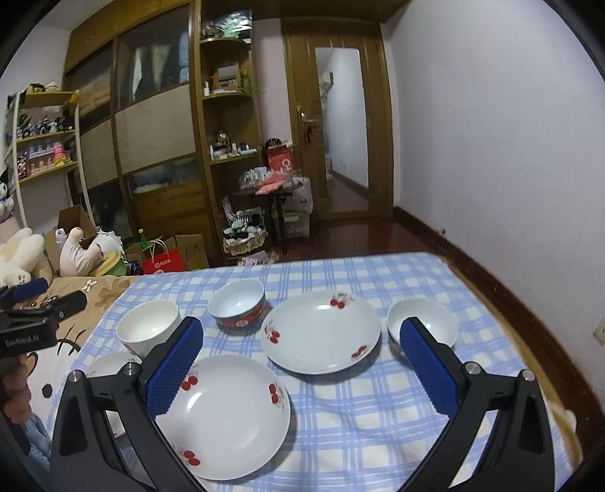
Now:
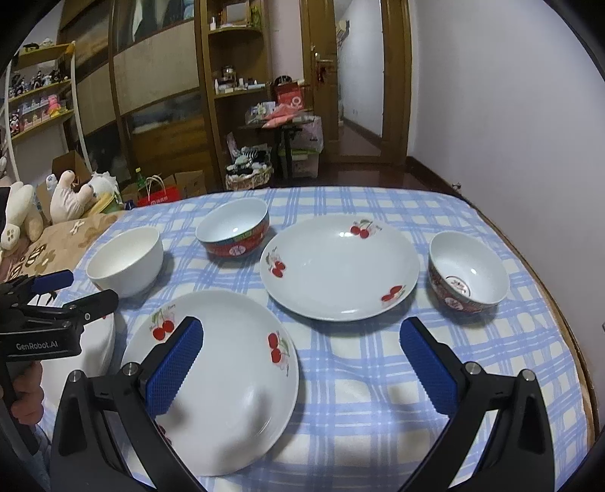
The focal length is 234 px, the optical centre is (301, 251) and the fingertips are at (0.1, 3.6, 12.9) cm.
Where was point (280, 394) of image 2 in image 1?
[277, 424]
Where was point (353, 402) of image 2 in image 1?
[329, 428]
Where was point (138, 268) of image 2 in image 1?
[165, 336]
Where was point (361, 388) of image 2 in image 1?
[336, 418]
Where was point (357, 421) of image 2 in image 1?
[332, 440]
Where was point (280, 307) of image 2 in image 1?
[277, 365]
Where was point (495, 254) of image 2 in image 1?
[448, 309]
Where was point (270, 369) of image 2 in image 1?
[270, 408]
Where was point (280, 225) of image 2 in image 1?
[274, 299]
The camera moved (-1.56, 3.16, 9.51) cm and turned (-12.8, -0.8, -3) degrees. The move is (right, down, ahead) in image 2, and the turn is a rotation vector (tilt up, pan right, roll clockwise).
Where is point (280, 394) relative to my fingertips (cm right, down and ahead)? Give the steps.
In image 1: (277, 424)
Lens distortion: too large to triangulate
Estimated depth ≈ 16.3 cm
Right of the camera ≈ -1.7 cm
Down from the camera ≈ 11.6 cm
From the fingertips = (right, down, depth) − fingertips = (-1.7, 11.6, 16.3) − (0.1, 3.6, 12.9) = (-1.8, 8.0, 3.4) cm
Would closing now pinch that exact spot? no
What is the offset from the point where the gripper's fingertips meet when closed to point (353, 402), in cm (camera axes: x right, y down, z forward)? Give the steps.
In image 1: (329, 428)
Lens distortion: too large to triangulate
Estimated depth ≈ 15.4 cm
Right of the camera ≈ 4.1 cm
Down from the camera ≈ 12.0 cm
From the fingertips = (right, down, depth) − fingertips = (4.1, 12.0, 15.4) − (0.1, 3.6, 12.9) = (4.0, 8.4, 2.5) cm
Would closing now pinch that exact spot? no
